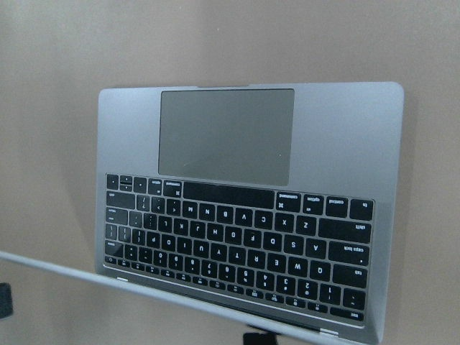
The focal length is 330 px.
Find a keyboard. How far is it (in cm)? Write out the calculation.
Position in the image: (290, 251)
Opposite edges: (229, 295), (242, 187)
Apparent size = √((242 - 229)² + (295 - 187)²) = 109 px
Physical size ≈ 10.6 cm
Distance = focal length · physical size / apparent size = 330 · 10.6 / 109 = 32.1 cm
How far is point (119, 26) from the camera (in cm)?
36.5
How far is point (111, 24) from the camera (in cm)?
36.9
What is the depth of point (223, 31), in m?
0.317
